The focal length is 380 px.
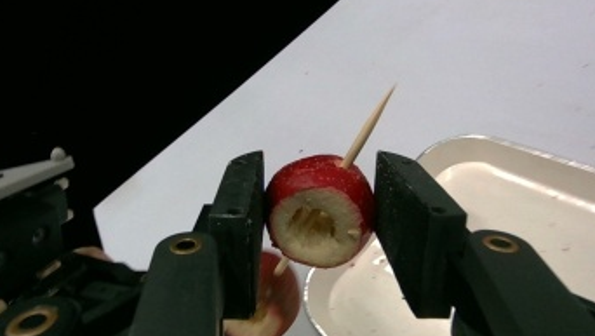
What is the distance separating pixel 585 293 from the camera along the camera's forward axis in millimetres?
167

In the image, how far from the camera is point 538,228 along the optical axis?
0.195 m

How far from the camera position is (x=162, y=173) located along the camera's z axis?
0.460 m

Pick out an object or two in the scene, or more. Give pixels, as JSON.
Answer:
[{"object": "thin stick", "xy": [367, 126]}]

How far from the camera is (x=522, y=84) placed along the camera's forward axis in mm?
268

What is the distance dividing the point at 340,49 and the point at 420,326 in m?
0.336

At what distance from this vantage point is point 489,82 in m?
0.286

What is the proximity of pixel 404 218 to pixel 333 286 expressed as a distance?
0.165 m

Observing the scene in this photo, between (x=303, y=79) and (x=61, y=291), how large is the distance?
0.342m

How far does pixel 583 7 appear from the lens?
289mm

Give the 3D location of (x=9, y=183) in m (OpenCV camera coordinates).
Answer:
(-0.116, 0.006, 0.148)

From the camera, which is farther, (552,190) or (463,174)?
(463,174)

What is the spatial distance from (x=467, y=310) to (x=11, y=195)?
0.177m

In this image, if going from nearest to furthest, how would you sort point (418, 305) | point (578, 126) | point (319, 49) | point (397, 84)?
point (418, 305) < point (578, 126) < point (397, 84) < point (319, 49)

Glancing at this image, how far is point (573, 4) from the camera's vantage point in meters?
0.297

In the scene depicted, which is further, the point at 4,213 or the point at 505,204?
the point at 505,204

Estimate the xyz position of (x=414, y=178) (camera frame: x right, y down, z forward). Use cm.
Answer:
(2.5, 0.2, 8.0)

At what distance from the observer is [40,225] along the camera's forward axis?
0.157 m
